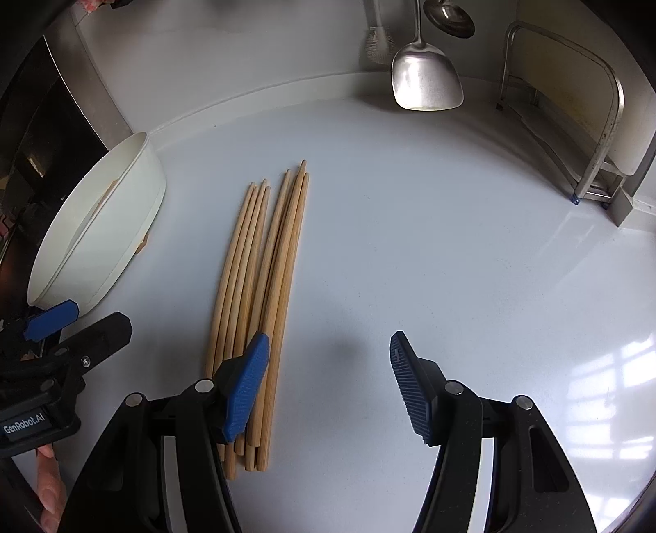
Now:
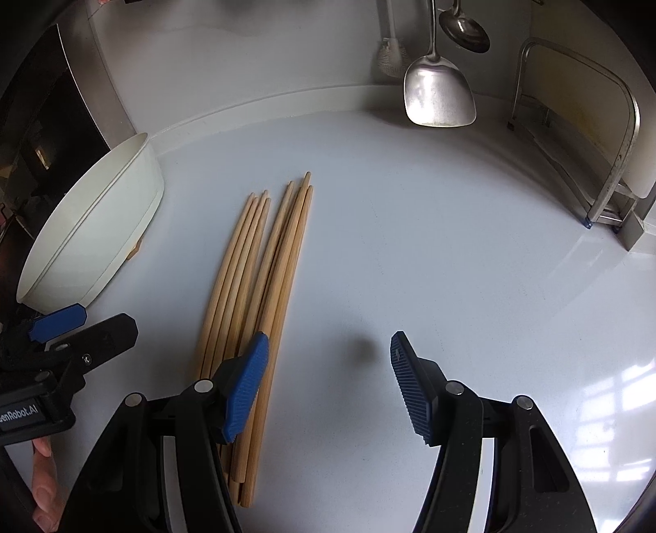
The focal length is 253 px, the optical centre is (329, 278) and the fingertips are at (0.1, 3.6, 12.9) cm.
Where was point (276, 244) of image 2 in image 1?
[277, 231]
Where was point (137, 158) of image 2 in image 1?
[140, 157]
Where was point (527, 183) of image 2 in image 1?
[516, 163]
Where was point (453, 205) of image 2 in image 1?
[443, 186]
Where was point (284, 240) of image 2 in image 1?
[284, 229]
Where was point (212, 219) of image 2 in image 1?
[215, 211]
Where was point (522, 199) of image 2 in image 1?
[512, 179]
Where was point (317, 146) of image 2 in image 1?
[311, 135]
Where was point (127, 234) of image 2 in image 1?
[135, 229]
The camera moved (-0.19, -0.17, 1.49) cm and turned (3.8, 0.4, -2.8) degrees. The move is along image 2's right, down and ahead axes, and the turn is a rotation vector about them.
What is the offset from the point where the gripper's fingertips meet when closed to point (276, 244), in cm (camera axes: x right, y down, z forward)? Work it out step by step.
Match in image 1: (277, 231)
Lens distortion: small
Corrected for the turn = (277, 231) rotated by (-3.8, -0.4, 2.8) degrees = (278, 246)
Shift in x = 278 - 276 = 2 px, too small to triangulate
Depth by eye ≈ 17.9 cm
Right of the camera = (x - centre x) × depth / focal length = (276 - 329) × 17.9 / 253 = -3.7 cm
Down from the camera = (y - centre y) × depth / focal length = (244 - 278) × 17.9 / 253 = -2.4 cm
Offset = (right, down, depth) - fingertips = (-3.7, -2.4, 17.9) - (0.1, 3.6, 12.9) = (-3.8, -6.0, 5.0) cm
Between the fingers? no
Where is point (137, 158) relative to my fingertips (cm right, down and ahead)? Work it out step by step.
Match in image 1: (140, 157)
Lens distortion: too large to triangulate
Depth by eye ≈ 17.7 cm
Right of the camera ≈ -19.2 cm
Down from the camera ≈ -12.1 cm
Offset = (right, down, depth) - fingertips = (-19.2, -12.1, 17.7) - (0.1, 3.6, 12.9) = (-19.3, -15.7, 4.8) cm
Between the fingers? no
